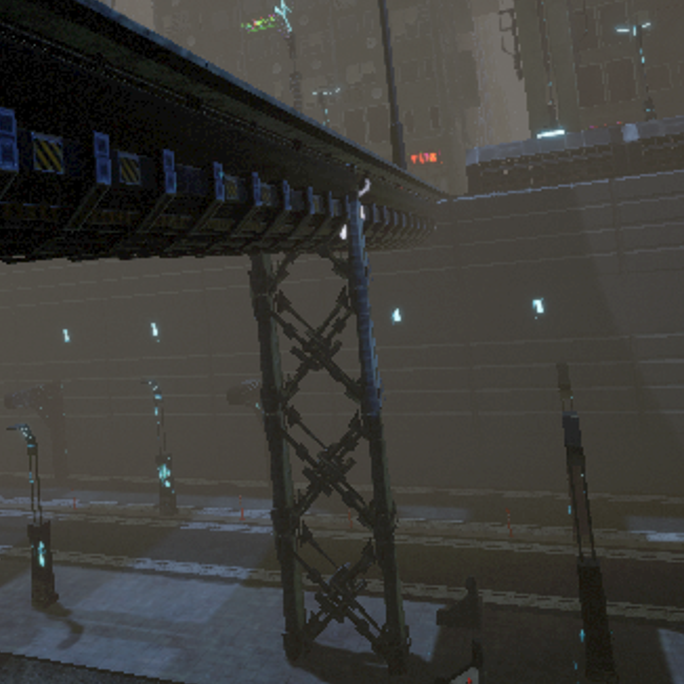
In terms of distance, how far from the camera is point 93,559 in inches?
974

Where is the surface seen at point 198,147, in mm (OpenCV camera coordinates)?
(-1925, -2606, 8530)

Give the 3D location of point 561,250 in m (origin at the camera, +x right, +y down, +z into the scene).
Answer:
(8.47, -3.79, 27.46)

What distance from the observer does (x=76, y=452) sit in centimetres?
3546

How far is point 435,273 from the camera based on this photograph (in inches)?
1137

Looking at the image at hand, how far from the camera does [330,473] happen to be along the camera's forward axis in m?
17.2

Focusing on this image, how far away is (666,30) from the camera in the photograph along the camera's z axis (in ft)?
115

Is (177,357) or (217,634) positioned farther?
(177,357)

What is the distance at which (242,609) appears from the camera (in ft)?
68.1

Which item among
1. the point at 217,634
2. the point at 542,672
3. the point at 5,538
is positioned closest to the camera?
the point at 542,672

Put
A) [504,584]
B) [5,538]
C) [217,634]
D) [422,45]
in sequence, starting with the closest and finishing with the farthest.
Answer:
1. [217,634]
2. [504,584]
3. [5,538]
4. [422,45]

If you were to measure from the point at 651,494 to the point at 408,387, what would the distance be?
9.58m

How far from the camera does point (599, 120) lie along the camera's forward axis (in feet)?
120

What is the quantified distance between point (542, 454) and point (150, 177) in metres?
24.6

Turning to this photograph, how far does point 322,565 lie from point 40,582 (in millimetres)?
8845

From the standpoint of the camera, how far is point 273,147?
1060 cm

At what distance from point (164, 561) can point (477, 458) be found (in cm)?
1319

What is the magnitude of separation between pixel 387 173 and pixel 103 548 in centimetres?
1743

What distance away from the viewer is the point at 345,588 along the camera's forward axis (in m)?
17.6

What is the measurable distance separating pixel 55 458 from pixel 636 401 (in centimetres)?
2712

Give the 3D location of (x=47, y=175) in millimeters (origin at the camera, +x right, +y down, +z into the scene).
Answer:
(-2799, -1578, 5913)

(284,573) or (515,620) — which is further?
(515,620)
